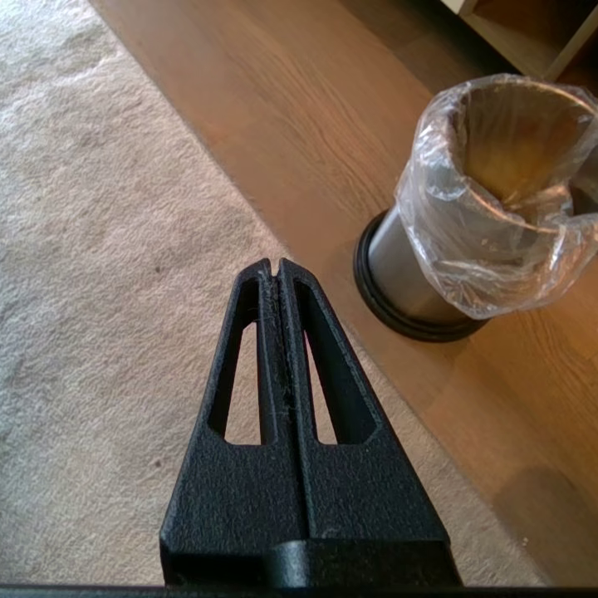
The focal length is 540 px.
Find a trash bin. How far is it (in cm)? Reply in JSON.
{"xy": [487, 237], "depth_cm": 54.1}
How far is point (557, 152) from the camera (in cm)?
62.4
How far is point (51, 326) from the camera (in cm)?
79.3
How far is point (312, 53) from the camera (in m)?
1.024
